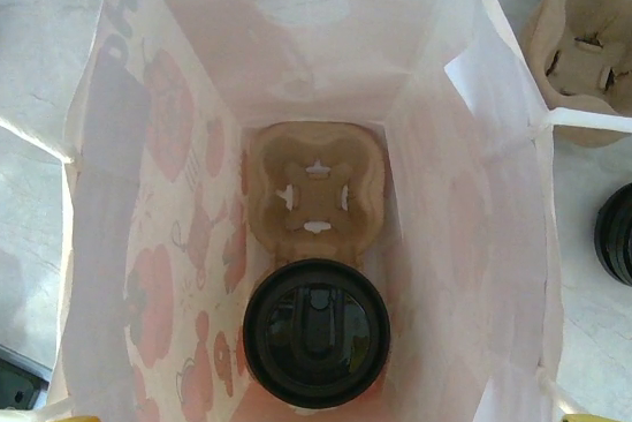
### The paper bag located at (484,220) doesn't move. Which way, right or left, does the coffee need to travel in the image to reach it?
Right.

### Down or up: in the picture, where is the coffee compared with the paper bag located at (484,220)?
Down.

### Which way across the photo must the paper bag located at (484,220) be dragged so that it reaches the cardboard carrier? Answer right or left.
Left.

### What depth direction, closer to the camera or farther from it, takes the paper bag located at (484,220) to the coffee?
Farther.

### Hey, in this wrist-cam shot, is the coffee down or up from the cardboard carrier?
Down.

### The paper bag located at (484,220) stays put; to reach it, must the cardboard carrier move farther from the camera or closer to it?
Closer.

